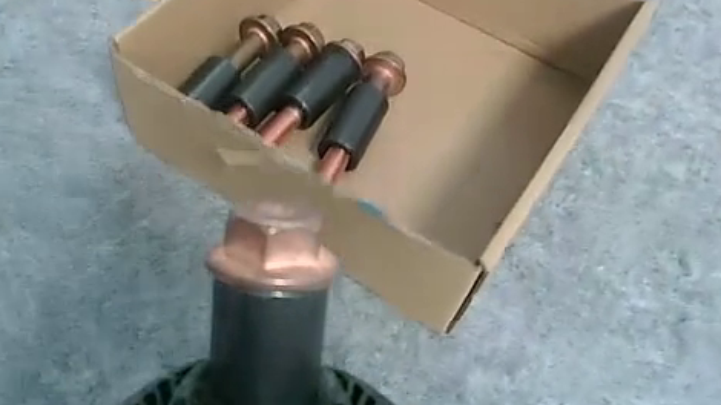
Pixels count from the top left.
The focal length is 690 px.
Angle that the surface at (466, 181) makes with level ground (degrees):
1
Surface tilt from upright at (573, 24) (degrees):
1
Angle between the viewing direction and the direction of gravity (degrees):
36
